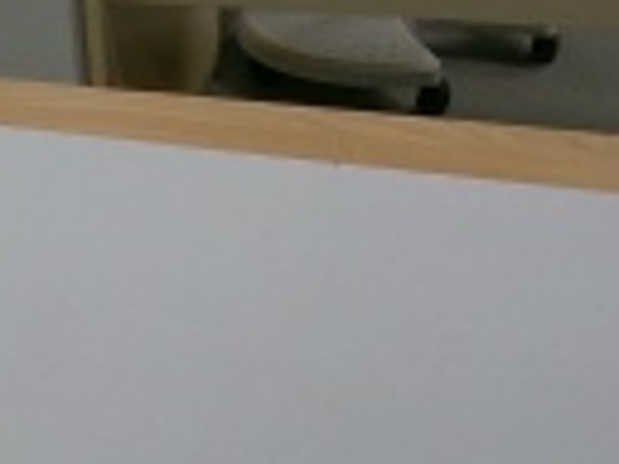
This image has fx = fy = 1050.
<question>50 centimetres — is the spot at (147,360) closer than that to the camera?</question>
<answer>yep</answer>
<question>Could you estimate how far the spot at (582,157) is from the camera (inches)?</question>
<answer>17.5 inches</answer>
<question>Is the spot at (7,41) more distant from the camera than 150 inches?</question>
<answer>nope</answer>
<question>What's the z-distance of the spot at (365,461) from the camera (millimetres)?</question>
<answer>252 millimetres</answer>
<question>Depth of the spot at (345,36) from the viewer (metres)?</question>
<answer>1.957 metres</answer>
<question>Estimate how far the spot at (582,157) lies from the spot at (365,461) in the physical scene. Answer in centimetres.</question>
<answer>22.7 centimetres</answer>
